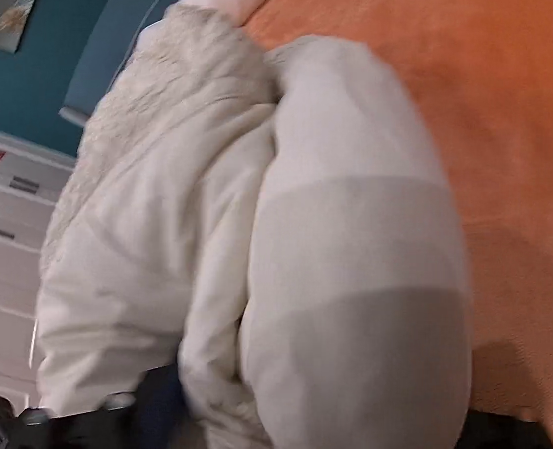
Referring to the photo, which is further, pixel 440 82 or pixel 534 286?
pixel 440 82

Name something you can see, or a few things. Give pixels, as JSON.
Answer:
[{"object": "jacket", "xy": [330, 234]}]

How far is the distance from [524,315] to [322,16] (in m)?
0.332

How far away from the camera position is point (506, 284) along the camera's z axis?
7.5 cm

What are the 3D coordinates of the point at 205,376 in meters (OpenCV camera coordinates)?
(-0.020, 0.042, 0.076)

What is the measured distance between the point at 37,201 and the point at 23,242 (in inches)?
13.27

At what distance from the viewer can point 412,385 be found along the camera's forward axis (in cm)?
5.0

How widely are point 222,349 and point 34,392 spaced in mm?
1472

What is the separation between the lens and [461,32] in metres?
0.117

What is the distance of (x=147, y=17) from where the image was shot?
1189 millimetres

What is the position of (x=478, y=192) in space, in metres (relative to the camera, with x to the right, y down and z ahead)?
(0.074, -0.014, 0.094)

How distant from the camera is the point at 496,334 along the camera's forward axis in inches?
2.86

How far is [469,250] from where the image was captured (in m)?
0.091

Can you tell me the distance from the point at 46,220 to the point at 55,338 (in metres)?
1.879

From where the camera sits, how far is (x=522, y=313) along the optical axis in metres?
0.067

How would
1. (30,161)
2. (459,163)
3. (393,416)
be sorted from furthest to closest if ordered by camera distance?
1. (30,161)
2. (459,163)
3. (393,416)

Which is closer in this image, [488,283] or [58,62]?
[488,283]

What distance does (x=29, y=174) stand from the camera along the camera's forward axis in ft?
4.955
